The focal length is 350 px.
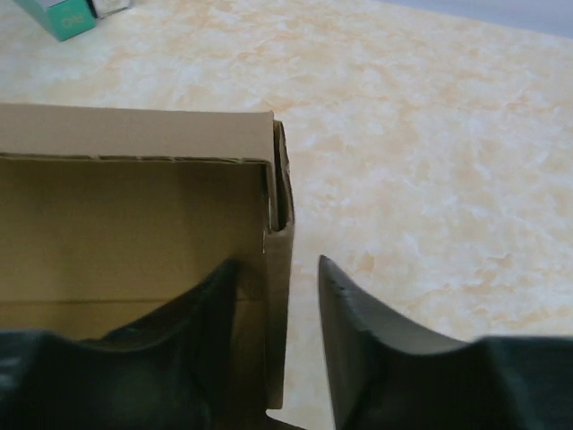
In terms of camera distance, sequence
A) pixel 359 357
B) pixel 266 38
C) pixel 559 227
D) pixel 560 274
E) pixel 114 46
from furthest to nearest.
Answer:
pixel 266 38 > pixel 114 46 > pixel 559 227 > pixel 560 274 > pixel 359 357

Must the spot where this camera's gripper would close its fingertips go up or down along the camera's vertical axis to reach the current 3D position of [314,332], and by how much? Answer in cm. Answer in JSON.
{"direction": "down", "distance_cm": 7.6}

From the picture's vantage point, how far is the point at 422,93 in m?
0.441

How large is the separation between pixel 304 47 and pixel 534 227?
1.137 feet

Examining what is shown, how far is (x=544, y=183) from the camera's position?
395mm

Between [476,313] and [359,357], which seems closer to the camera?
[359,357]

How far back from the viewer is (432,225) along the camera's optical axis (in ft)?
1.158

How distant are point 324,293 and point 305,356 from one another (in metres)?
0.179

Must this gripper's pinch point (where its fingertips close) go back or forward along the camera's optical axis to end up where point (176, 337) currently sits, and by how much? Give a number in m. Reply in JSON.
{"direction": "back", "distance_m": 0.077}

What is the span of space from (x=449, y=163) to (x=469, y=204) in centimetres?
5.4

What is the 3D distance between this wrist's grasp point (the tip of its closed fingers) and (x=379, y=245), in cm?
20.9

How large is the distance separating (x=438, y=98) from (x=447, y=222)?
0.180m

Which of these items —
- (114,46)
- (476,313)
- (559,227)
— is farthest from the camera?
(114,46)

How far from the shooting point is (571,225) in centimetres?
37.1

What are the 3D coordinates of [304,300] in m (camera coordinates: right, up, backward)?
(0.016, -0.071, -0.304)

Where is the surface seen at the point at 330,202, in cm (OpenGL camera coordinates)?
(4.5, 1.6, -35.3)

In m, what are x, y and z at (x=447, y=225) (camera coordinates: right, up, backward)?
(0.163, -0.007, -0.355)

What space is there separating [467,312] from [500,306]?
35 mm

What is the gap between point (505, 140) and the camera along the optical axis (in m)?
0.419

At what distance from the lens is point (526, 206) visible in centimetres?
37.7

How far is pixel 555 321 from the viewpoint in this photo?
320 millimetres

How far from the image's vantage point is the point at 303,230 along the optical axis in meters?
0.335

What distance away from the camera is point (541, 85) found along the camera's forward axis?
0.475m

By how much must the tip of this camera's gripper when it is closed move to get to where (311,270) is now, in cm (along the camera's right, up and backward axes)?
(2.6, -2.7, -16.8)

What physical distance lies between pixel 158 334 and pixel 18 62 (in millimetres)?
471

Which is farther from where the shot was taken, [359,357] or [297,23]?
[297,23]

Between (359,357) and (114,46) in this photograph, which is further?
(114,46)
